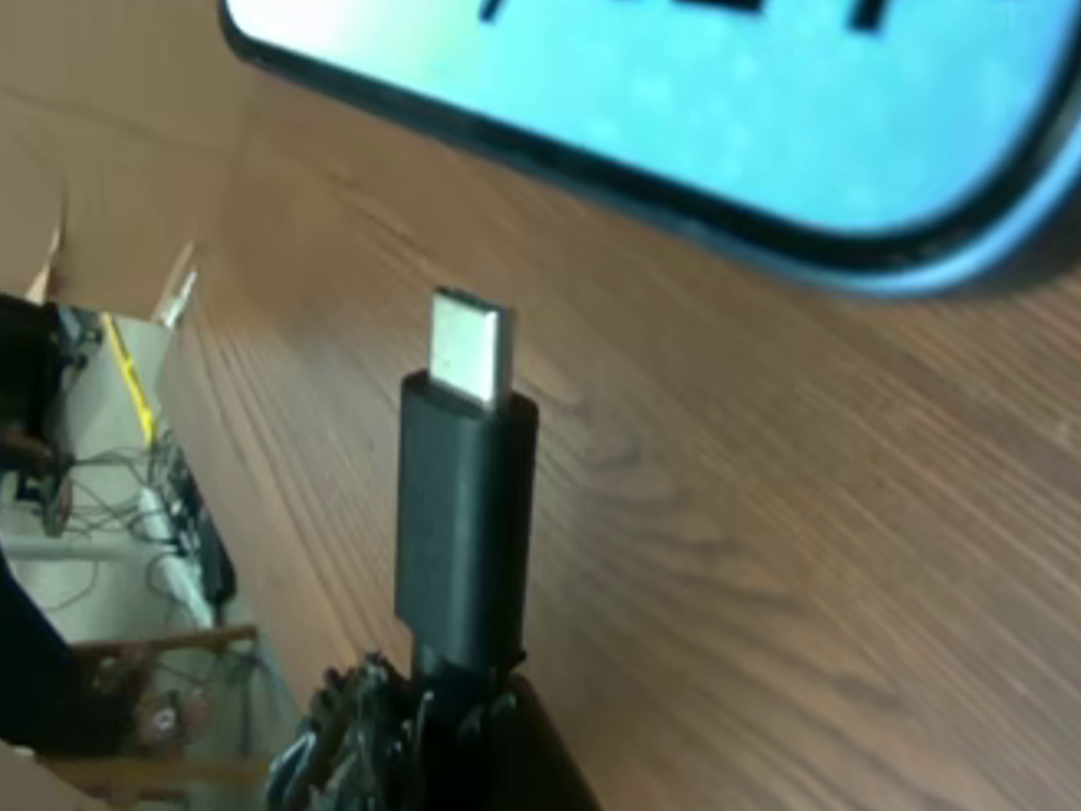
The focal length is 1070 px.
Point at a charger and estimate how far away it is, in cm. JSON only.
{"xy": [464, 520], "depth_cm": 8.4}
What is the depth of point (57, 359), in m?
3.434
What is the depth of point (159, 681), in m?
2.210
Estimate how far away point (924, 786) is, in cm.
31.9
